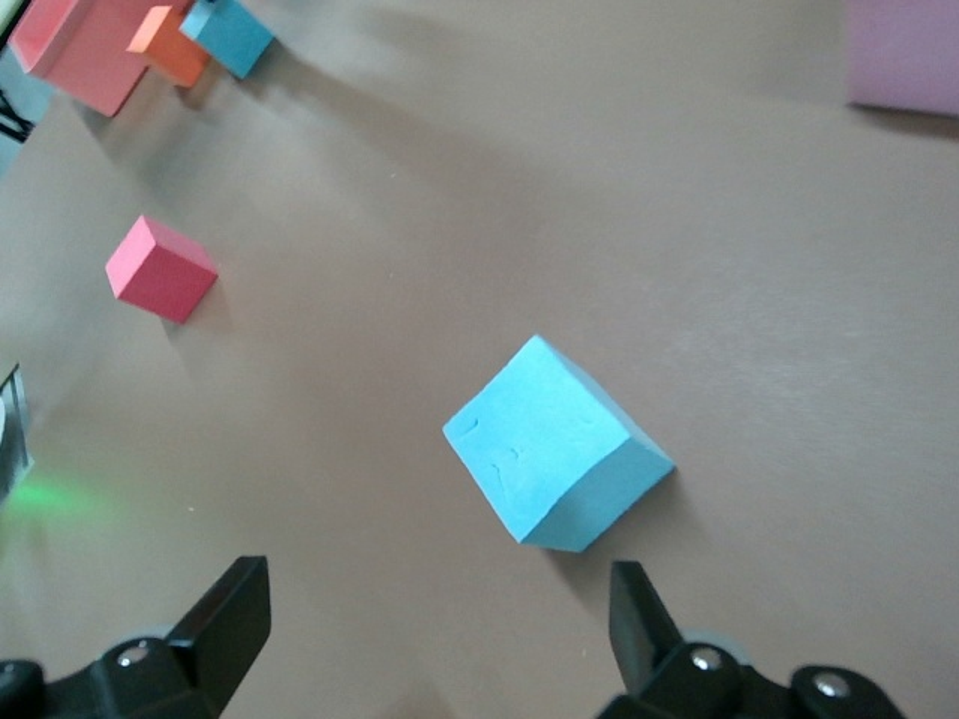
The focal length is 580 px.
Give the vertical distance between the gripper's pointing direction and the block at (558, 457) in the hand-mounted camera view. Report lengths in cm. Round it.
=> You need 2cm up.
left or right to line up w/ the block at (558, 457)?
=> Pretty sure it's right.
